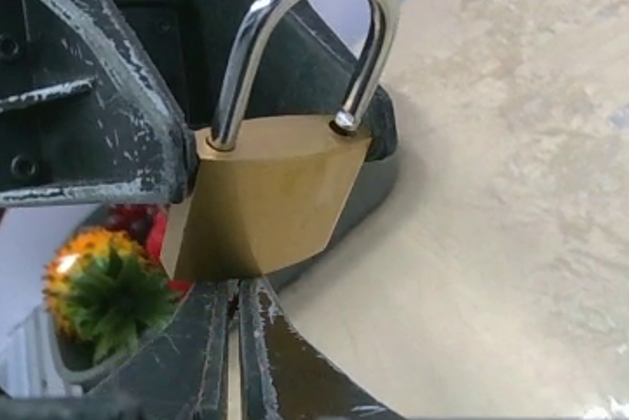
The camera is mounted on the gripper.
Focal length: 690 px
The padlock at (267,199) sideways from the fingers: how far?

0.6 cm right

